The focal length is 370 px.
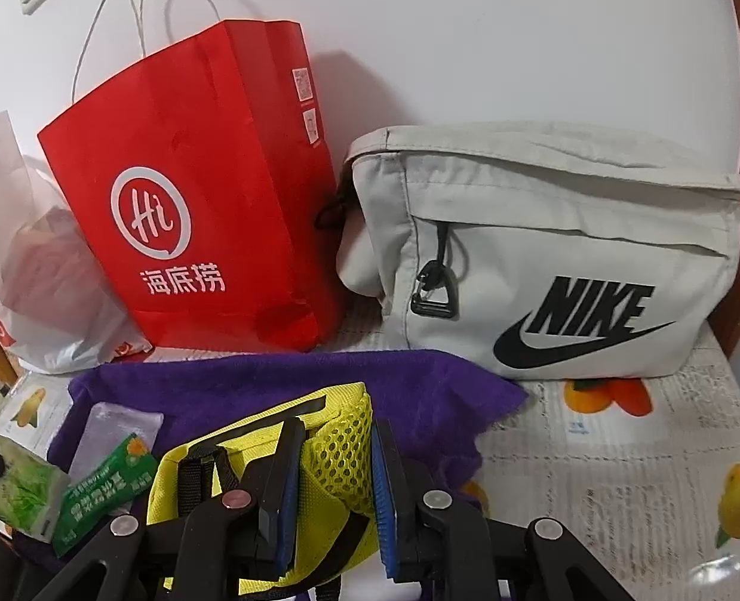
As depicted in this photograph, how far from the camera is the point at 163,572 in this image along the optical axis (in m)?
0.052

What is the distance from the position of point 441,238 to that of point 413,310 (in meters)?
0.054

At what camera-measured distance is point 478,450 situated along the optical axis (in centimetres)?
22.7

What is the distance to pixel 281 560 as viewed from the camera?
5.9 cm

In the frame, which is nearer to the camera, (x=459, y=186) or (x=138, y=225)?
(x=459, y=186)

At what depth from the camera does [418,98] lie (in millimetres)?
292

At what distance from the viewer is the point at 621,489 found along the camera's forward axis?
18.0 cm

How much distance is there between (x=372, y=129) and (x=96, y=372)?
35.4 cm

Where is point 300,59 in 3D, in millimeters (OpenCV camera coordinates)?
(-49, -192, 242)

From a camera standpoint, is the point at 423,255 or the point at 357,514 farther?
the point at 423,255

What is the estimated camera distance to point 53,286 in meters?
0.281

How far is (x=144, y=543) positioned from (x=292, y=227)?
22.4 cm

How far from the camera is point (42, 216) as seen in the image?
0.279 meters

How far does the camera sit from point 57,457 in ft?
0.692

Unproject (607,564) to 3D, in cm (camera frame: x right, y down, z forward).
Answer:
(15.0, 15.2, 14.3)

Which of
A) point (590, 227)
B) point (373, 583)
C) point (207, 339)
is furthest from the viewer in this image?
point (207, 339)

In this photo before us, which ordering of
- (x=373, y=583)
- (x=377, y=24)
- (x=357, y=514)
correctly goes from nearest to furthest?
(x=357, y=514) → (x=373, y=583) → (x=377, y=24)

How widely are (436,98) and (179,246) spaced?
9.93 inches

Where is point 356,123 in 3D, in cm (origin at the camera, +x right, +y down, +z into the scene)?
(-0.9, -16.4, 31.1)

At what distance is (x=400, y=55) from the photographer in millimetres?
269

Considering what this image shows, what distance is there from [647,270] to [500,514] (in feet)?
0.607

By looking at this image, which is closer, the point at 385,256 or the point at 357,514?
the point at 357,514

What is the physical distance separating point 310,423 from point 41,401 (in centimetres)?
43.9
